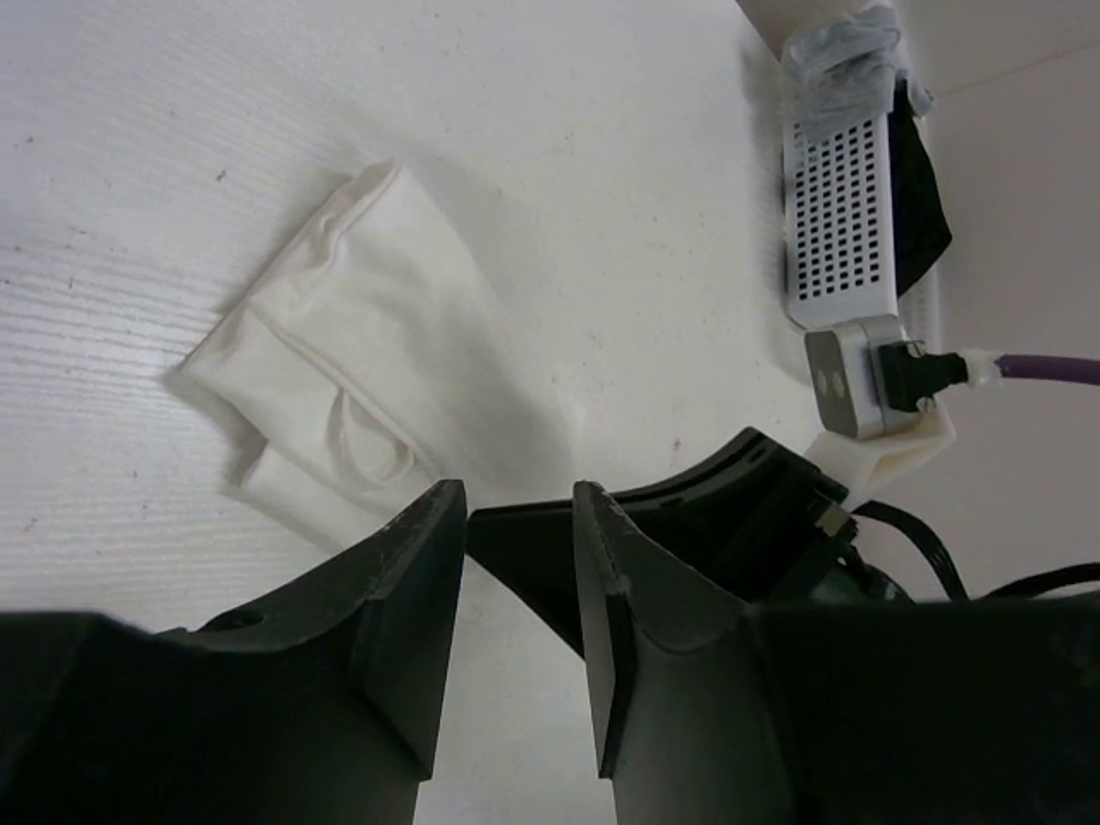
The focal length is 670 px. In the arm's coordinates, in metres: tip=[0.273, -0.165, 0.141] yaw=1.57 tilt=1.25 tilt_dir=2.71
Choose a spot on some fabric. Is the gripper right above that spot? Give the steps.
Fabric: pixel (380, 368)
Where the gripper would land: (234, 509)
Offset right in the picture ≈ 0.042 m
Offset up in the picture ≈ 0.054 m
Picture right, in the arm's axes = (cos(yaw), sin(yaw)) = (cos(1.57), sin(1.57)) = (0.001, 1.000)
Picture up, in the arm's axes = (-sin(yaw), cos(yaw)) = (-1.000, 0.001)
Move = offset right × picture right + offset up × picture up = 0.042 × (0.001, 1.000) + 0.054 × (-1.000, 0.001) = (-0.054, 0.042) m
New position = tip + move = (0.273, -0.165) + (-0.054, 0.042) = (0.219, -0.123) m
Length of the move = √((-0.054)² + 0.042²) = 0.068 m
Lined up (within 0.02 m)? 0.068 ≥ 0.02, so no
